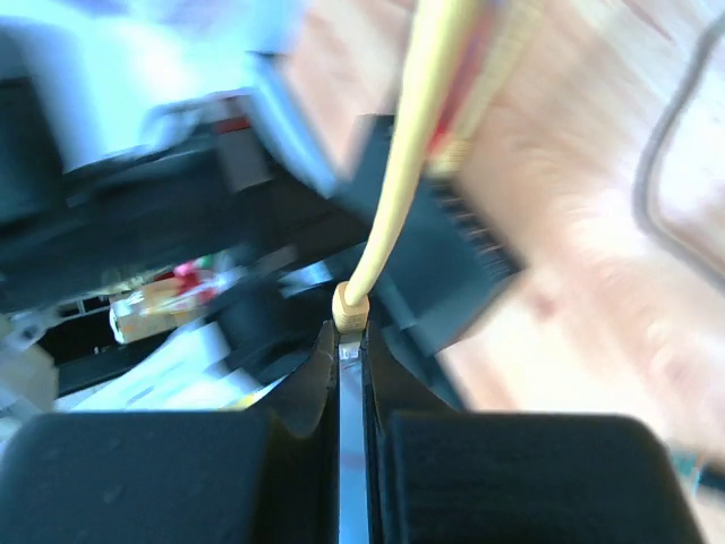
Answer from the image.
For my depth test, please say which of the spot at pixel <309, 86> and the spot at pixel <563, 195> is the farther object.
The spot at pixel <309, 86> sits farther back.
Report the point-to-point distance between the spot at pixel <506, 136> and the spot at pixel <309, 86>.
About 0.258 m.
For the log: distance between the spot at pixel <620, 141> and the spot at pixel <563, 195>?
The distance is about 0.043 m.
Going by depth from the camera, is the spot at pixel <190, 273> the nearer one relative to the spot at pixel <684, 75>?
no
From where this photo was taken, how far away is the spot at pixel <534, 313>?
The camera is 0.298 m from the spot at pixel <534, 313>.
Between the spot at pixel <506, 136> and the spot at pixel <620, 141>, what's closest to the camera?
Looks like the spot at pixel <620, 141>.
How much is the distance from the spot at pixel <190, 273> to the spot at pixel <684, 75>?
The distance is about 0.864 m.
